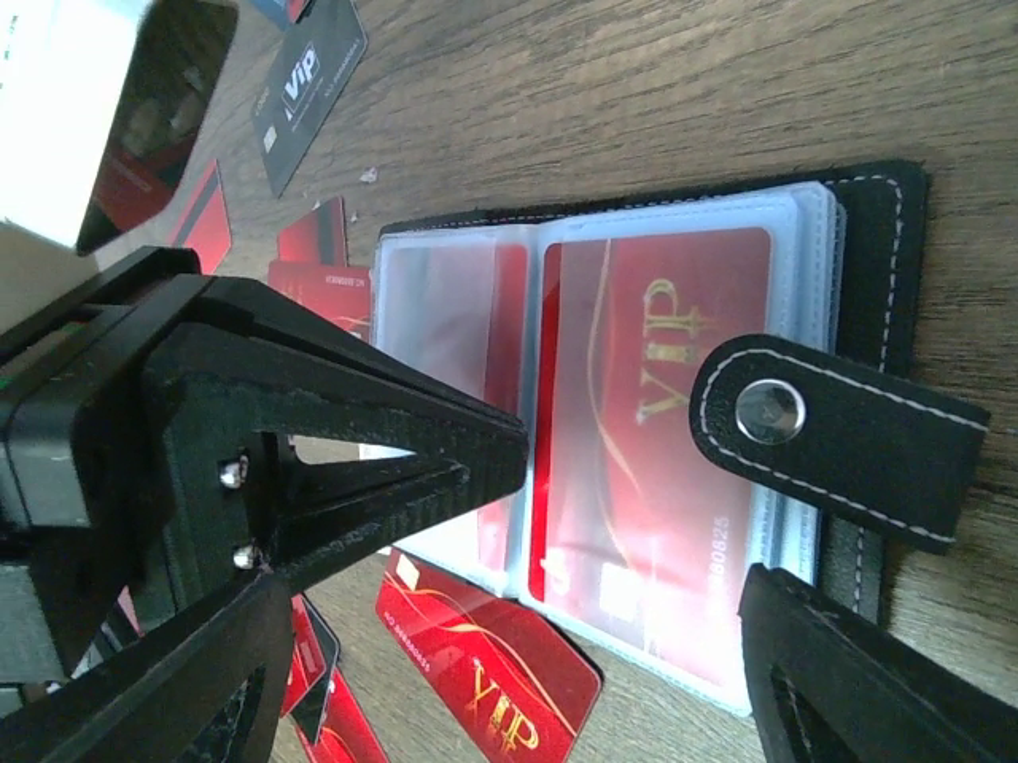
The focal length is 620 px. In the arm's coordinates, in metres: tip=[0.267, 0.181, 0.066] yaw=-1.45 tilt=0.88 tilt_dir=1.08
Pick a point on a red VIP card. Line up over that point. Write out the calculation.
Red VIP card: at (514, 682)
Where the gripper would land: (661, 557)
Error right in the picture ~ -0.055 m
Error up in the picture ~ -0.048 m
Picture right, in the arm's axes = (cos(yaw), sin(yaw)) = (cos(-1.45), sin(-1.45)) = (0.121, -0.993)
Picture up, in the arm's axes = (-sin(yaw), cos(yaw)) = (0.993, 0.121)
Move = error right * picture right + error up * picture up = -0.055 * (0.121, -0.993) + (-0.048) * (0.993, 0.121) = (-0.054, 0.049) m
Goal = tip + move = (0.267, 0.181) + (-0.054, 0.049) = (0.213, 0.230) m
Length of the move = sqrt((-0.054)**2 + 0.049**2) = 0.073 m
Lined up already (within 0.02 m)? 0.073 >= 0.02, so no
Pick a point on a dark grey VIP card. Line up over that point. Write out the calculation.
Dark grey VIP card: at (315, 62)
Where the gripper would land: (661, 557)
Error right in the picture ~ -0.159 m
Error up in the picture ~ 0.163 m
Picture right, in the arm's axes = (cos(yaw), sin(yaw)) = (cos(-1.45), sin(-1.45)) = (0.121, -0.993)
Picture up, in the arm's axes = (-sin(yaw), cos(yaw)) = (0.993, 0.121)
Move = error right * picture right + error up * picture up = -0.159 * (0.121, -0.993) + 0.163 * (0.993, 0.121) = (0.143, 0.178) m
Goal = tip + move = (0.267, 0.181) + (0.143, 0.178) = (0.410, 0.359) m
Length of the move = sqrt(0.143**2 + 0.178**2) = 0.228 m
Lined up already (within 0.02 m)? 0.228 >= 0.02, so no
